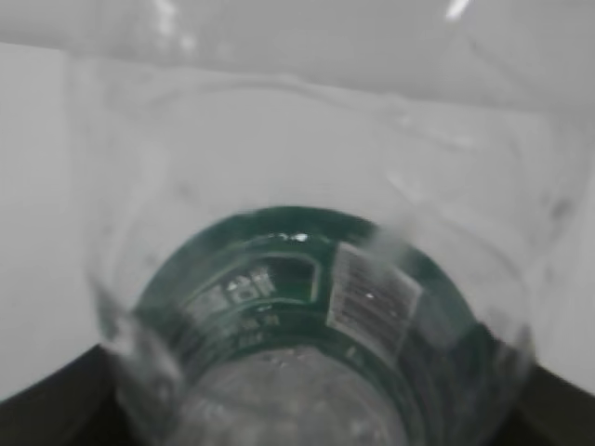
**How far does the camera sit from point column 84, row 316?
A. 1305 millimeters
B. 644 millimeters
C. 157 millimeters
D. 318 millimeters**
C. 157 millimeters

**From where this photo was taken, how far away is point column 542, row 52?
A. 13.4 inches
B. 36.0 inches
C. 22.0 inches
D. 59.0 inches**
A. 13.4 inches

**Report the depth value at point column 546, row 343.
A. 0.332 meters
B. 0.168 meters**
B. 0.168 meters

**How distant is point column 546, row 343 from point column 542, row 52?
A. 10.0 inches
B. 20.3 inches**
A. 10.0 inches

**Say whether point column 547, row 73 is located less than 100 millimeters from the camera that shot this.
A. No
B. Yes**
A. No

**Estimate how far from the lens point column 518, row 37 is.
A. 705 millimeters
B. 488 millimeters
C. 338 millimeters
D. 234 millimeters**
C. 338 millimeters

